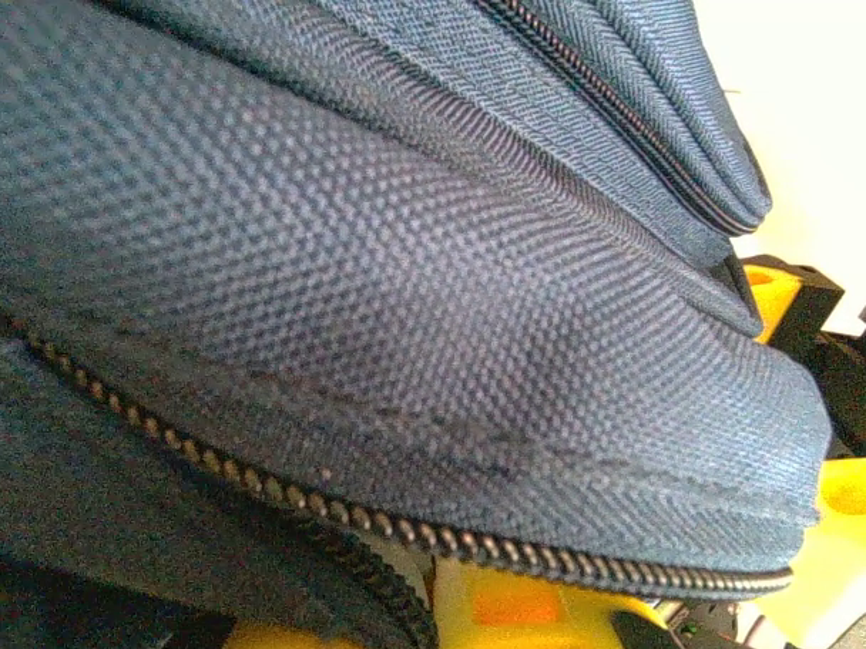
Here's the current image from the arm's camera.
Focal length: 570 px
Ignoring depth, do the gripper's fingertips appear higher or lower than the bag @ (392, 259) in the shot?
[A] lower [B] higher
A
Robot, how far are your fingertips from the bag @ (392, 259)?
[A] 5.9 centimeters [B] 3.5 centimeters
A
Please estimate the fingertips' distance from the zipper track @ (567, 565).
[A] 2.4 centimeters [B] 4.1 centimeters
B
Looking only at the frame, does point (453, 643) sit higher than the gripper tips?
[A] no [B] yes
A
